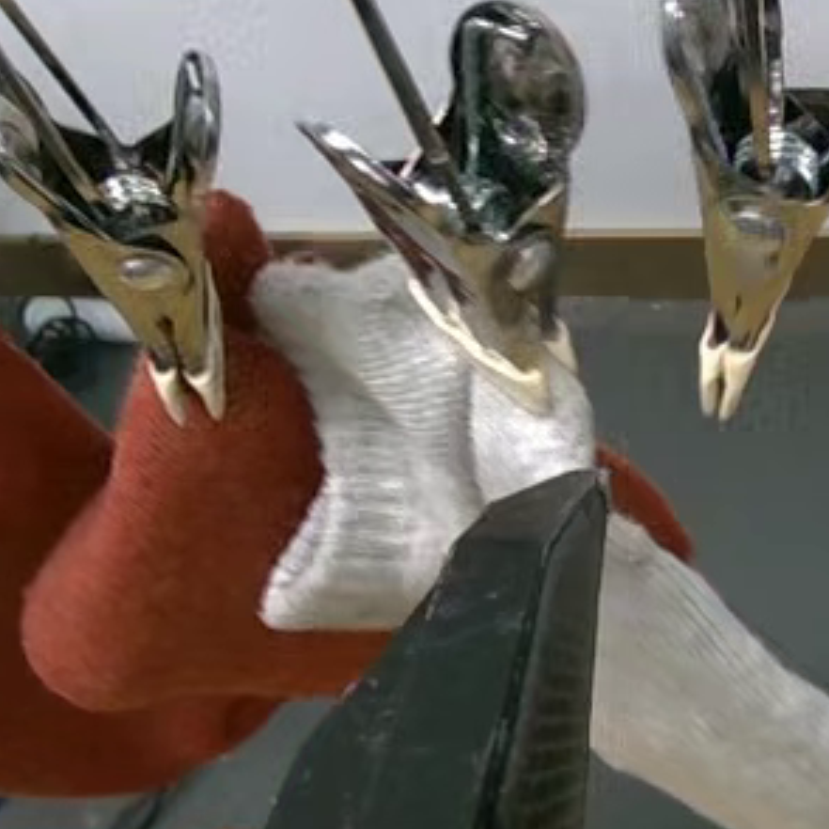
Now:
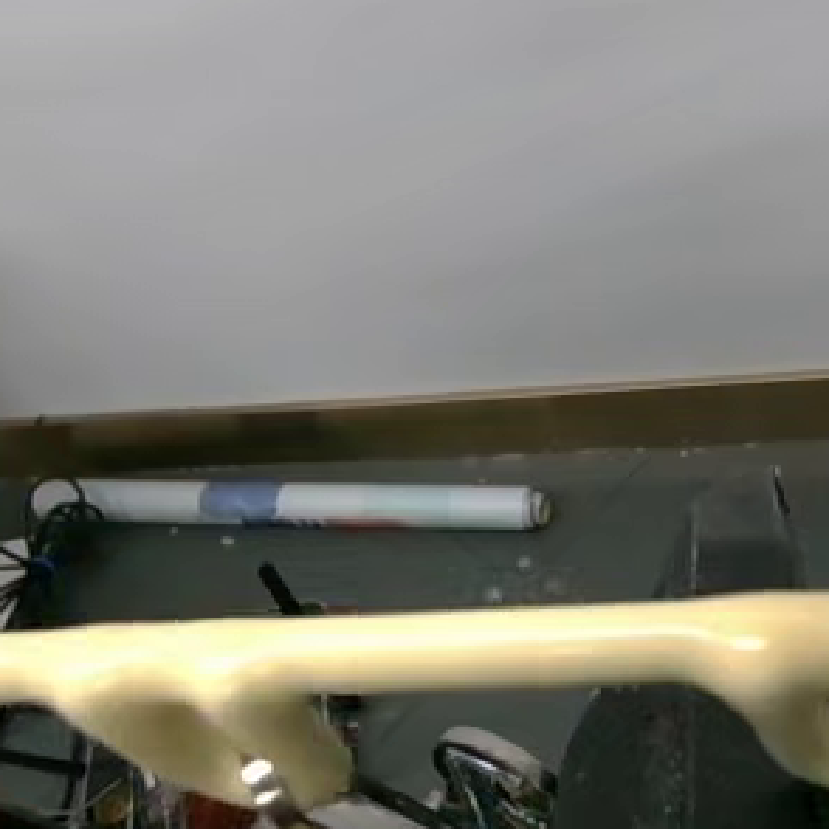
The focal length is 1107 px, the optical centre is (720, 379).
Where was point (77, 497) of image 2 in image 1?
[69, 313]
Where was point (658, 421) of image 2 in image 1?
[641, 270]
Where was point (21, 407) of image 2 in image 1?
[15, 222]
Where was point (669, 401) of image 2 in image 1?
[653, 250]
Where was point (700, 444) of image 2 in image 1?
[681, 296]
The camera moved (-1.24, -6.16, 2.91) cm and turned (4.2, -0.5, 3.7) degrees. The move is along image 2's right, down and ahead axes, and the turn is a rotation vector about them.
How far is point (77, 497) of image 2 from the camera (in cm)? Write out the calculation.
Match in image 1: (69, 313)
Lens distortion: small
Without the rotation = (69, 313) rotated by (-4.2, 0.5, -3.7) degrees = (82, 436)
Parallax in y = 436 - 497 = -61 px
Pixels from centre = 436 - 379 = 57 px
Depth = (focal length · move down - pixels from centre · move ahead) / parallax = (1107 · (-6.16) - 57 · 2.91) / (-61) = (-6819.12 - 165.87) / (-61) = -6984.99 / (-61) = 114.5 cm
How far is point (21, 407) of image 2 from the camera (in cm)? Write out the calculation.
Match in image 1: (15, 222)
Lens distortion: too large to triangulate
Depth ≈ 112.9 cm
